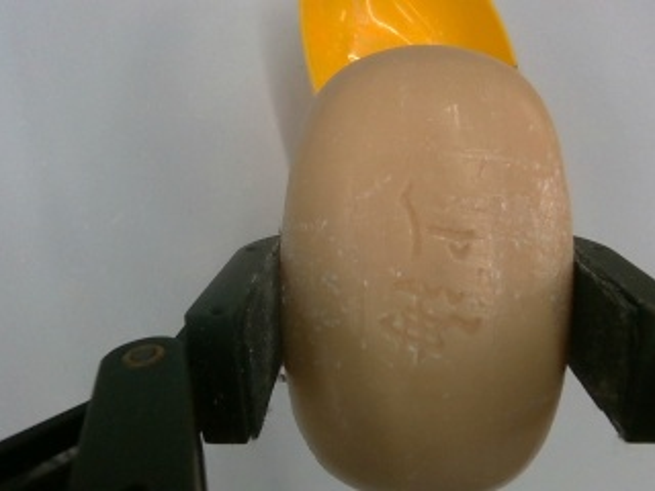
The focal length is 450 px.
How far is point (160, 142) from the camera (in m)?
0.20
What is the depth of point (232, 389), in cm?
6.8
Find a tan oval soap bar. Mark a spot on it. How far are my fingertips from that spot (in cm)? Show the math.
Where the fingertips would meet: pixel (419, 271), depth ≈ 11.2 cm
Tan oval soap bar: pixel (428, 221), depth ≈ 7.4 cm
Forward = object depth - fingertip depth = 7.4 - 11.2 = -3.8 cm
Right of the fingertips ≈ -0.1 cm
Down from the fingertips ≈ -1.0 cm
Distance = √(forward² + right² + down²) = √((-3.8)² + (-0.1)² + (-1.0)²) = 3.9 cm
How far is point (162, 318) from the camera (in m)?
0.19
